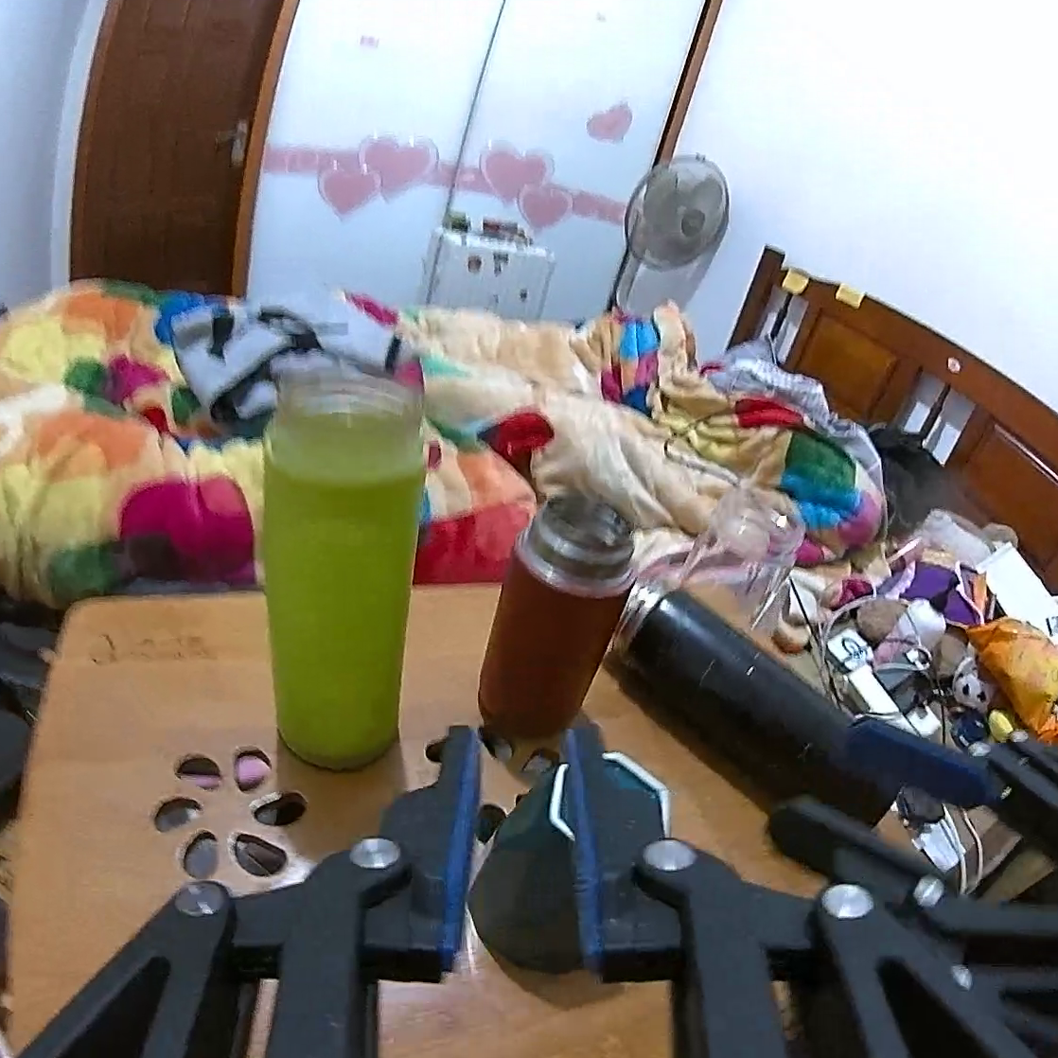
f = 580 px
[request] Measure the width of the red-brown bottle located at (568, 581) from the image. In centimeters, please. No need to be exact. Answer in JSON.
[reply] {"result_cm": 6}
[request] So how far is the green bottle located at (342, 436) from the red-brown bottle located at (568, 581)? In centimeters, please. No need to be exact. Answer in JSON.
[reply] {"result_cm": 12}
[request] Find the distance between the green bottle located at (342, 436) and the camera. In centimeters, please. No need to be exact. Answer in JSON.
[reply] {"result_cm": 18}
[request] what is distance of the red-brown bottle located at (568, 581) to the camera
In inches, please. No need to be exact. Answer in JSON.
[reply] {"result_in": 10}
